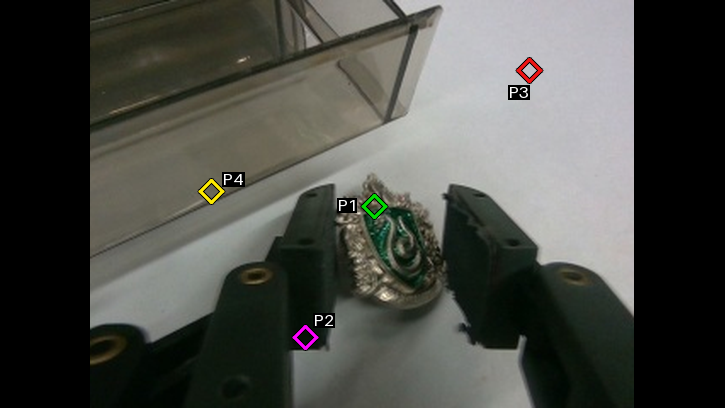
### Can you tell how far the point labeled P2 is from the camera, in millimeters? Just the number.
73

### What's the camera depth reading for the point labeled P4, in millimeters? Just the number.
75

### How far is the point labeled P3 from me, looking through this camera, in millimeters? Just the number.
163

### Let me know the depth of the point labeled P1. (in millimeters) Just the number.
95

